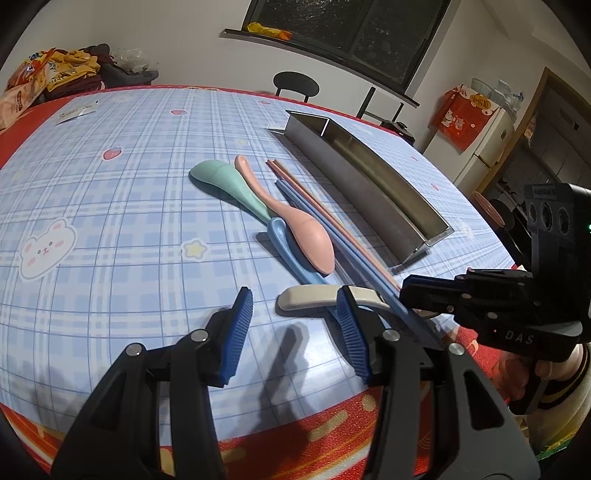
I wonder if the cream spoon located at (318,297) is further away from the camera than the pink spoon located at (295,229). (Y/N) N
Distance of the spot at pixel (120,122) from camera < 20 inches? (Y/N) Y
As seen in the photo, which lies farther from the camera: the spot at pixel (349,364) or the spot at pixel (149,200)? Of the spot at pixel (349,364) and the spot at pixel (149,200), the more remote from the camera is the spot at pixel (149,200).
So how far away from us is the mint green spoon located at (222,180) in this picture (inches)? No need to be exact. Seen from the camera, the mint green spoon located at (222,180) lies at a depth of 7 inches.
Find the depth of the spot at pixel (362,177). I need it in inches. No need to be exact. In this image, the depth of the spot at pixel (362,177) is roughly 9 inches.
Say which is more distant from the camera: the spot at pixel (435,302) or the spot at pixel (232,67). As for the spot at pixel (435,302) and the spot at pixel (232,67), the farther away is the spot at pixel (232,67).
